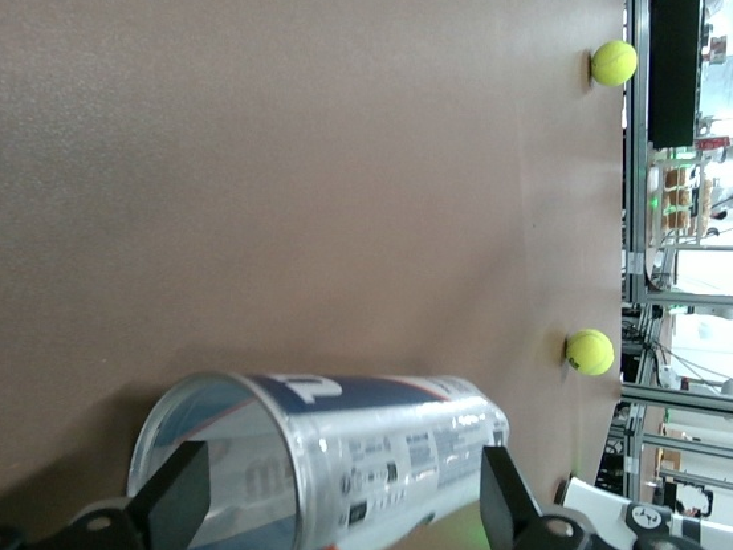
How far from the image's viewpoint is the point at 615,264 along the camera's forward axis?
3.836 ft

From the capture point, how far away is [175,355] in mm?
187

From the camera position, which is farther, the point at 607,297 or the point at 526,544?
the point at 607,297

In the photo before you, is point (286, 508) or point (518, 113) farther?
point (518, 113)

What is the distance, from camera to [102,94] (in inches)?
6.34

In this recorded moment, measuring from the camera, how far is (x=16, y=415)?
14.4cm

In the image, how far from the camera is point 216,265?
202 millimetres

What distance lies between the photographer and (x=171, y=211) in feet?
0.602

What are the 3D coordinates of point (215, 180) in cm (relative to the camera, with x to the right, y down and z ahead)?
(-5.8, -3.6, 20.0)

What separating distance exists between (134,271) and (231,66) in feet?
0.295

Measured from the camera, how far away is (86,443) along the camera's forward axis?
0.160 metres

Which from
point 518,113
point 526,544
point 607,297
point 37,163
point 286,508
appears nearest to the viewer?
point 526,544

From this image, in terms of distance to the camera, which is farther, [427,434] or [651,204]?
[651,204]

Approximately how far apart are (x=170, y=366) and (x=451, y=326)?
0.251 m

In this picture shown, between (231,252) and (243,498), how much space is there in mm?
93

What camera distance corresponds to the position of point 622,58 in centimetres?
77.9

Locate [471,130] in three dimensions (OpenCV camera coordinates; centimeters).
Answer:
(8.4, -11.6, 41.4)

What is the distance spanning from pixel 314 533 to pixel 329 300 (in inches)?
5.33

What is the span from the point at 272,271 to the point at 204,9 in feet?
0.343

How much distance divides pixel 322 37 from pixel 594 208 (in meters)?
0.792

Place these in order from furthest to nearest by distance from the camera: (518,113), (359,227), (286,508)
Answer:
1. (518,113)
2. (359,227)
3. (286,508)

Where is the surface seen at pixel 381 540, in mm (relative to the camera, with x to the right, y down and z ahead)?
(5, 90, 173)

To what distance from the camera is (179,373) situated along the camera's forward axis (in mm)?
188
